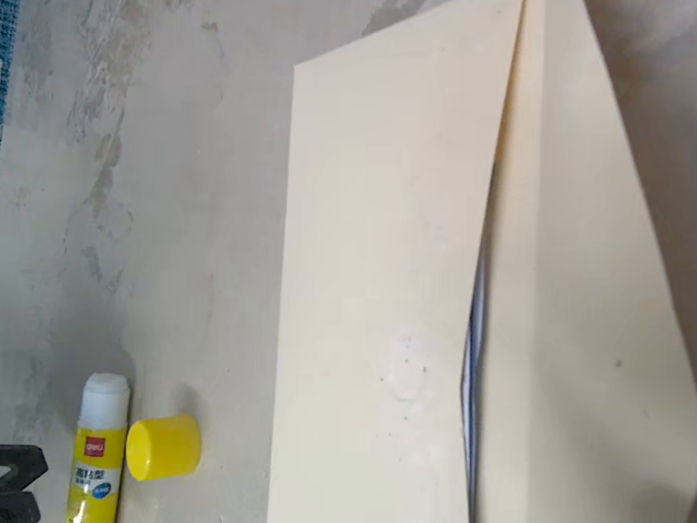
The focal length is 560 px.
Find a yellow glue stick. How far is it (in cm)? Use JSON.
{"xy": [104, 407], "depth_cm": 30.5}
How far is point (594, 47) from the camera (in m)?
0.139
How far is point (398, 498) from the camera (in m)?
0.173
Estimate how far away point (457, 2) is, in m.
0.172
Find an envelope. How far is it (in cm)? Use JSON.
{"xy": [455, 135], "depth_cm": 16.9}
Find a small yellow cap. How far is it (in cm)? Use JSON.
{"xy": [164, 441], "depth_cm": 24.9}
